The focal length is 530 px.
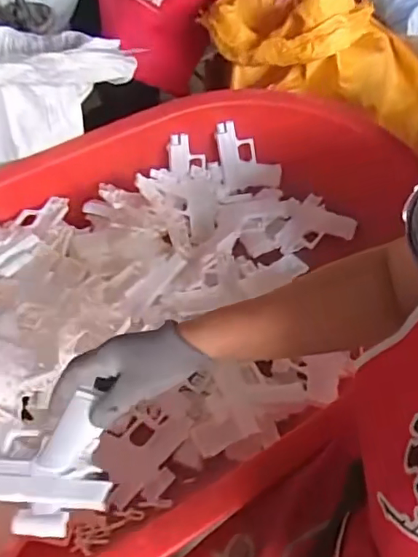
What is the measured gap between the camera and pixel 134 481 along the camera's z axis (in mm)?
701

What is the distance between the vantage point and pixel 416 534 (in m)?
0.267

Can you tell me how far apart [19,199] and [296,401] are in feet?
1.691

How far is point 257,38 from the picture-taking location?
40.22 inches

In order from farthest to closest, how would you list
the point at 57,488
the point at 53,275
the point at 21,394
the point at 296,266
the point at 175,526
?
the point at 296,266 > the point at 53,275 > the point at 21,394 > the point at 175,526 > the point at 57,488

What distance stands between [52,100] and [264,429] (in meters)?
0.567

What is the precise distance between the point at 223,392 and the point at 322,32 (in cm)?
66.4

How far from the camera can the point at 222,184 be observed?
95.3 centimetres

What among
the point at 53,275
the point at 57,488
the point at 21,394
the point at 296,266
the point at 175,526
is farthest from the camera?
the point at 296,266

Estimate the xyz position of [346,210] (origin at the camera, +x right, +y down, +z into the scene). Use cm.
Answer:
(24.0, -11.9, 91.4)

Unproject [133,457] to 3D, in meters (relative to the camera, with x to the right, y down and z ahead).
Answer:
(-0.099, 0.237, 0.712)

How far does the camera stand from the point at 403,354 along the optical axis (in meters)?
0.299

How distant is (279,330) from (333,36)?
0.687m

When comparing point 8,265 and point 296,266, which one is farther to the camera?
point 296,266

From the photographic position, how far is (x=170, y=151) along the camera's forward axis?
0.908 m

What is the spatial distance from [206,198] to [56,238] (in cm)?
26.9

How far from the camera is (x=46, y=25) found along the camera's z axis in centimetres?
117.2

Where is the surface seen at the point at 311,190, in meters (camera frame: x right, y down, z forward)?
(0.182, -0.156, 0.939)

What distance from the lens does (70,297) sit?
2.373 ft

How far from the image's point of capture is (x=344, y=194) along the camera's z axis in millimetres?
910

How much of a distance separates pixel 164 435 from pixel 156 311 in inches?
7.38

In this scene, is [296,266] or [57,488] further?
[296,266]

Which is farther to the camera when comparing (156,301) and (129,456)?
(156,301)
